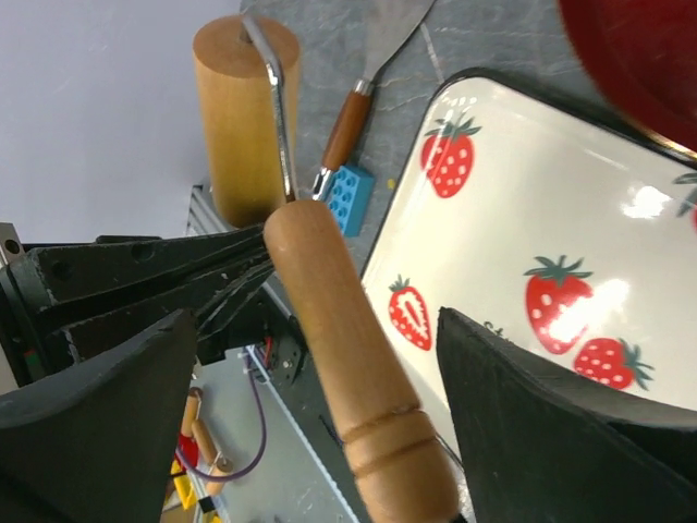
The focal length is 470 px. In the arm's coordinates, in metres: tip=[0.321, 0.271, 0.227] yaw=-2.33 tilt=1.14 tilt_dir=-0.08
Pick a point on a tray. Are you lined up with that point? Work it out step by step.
Tray: pixel (602, 251)
Spot straight below the gripper: (338, 313)
Offset right in the image ≈ -0.008 m, after correcting for the viewing angle (in raw pixels, the point is right of the landing spot)
Offset up in the image ≈ 0.010 m
Image right, in the arm's axes = (cos(yaw), sin(yaw)) = (cos(-2.33), sin(-2.33)) = (-0.688, -0.725)
Image up, in the arm's axes = (-sin(yaw), cos(yaw)) = (0.725, -0.688)
Move = offset right × image right + offset up × image up = -0.008 × (-0.688, -0.725) + 0.010 × (0.725, -0.688) = (0.013, -0.001) m
New position = tip + move = (0.321, 0.271) + (0.013, -0.001) = (0.334, 0.270) m
Distance to move = √(0.013² + (-0.001)²) = 0.013 m
Lined up (within 0.02 m)? 0.013 < 0.02, so yes
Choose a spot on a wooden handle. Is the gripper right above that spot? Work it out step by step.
Wooden handle: pixel (394, 452)
Spot straight below the gripper: (338, 313)
Offset right in the image ≈ 0.030 m
Offset up in the image ≈ -0.035 m
Image right, in the arm's axes = (cos(yaw), sin(yaw)) = (cos(-2.33), sin(-2.33)) = (-0.688, -0.725)
Image up, in the arm's axes = (-sin(yaw), cos(yaw)) = (0.725, -0.688)
Move = offset right × image right + offset up × image up = 0.030 × (-0.688, -0.725) + (-0.035) × (0.725, -0.688) = (-0.046, 0.002) m
New position = tip + move = (0.321, 0.271) + (-0.046, 0.002) = (0.275, 0.273) m
Distance to move = √((-0.046)² + 0.002²) = 0.046 m
Lined up (within 0.02 m)? 0.046 ≥ 0.02, so no
